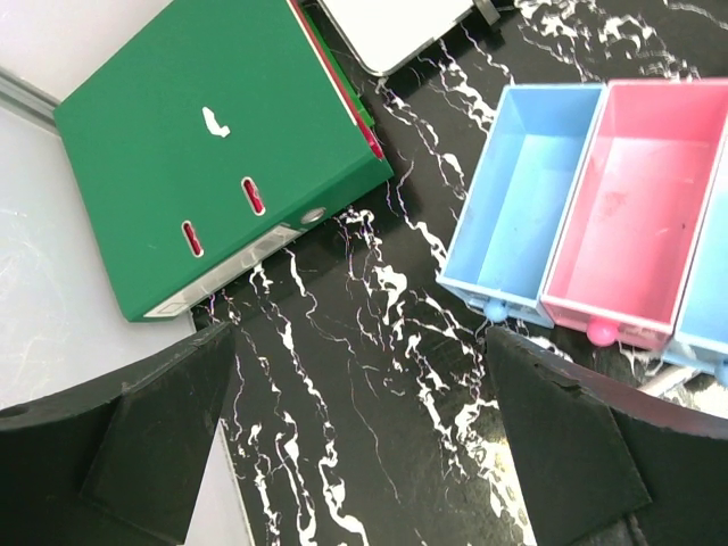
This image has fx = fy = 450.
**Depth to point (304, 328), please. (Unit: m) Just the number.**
0.458

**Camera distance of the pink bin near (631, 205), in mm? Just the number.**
346

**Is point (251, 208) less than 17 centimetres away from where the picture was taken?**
nope

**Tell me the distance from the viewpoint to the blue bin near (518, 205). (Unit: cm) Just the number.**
38.9

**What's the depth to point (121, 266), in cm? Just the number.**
47.1

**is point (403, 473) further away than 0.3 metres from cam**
yep

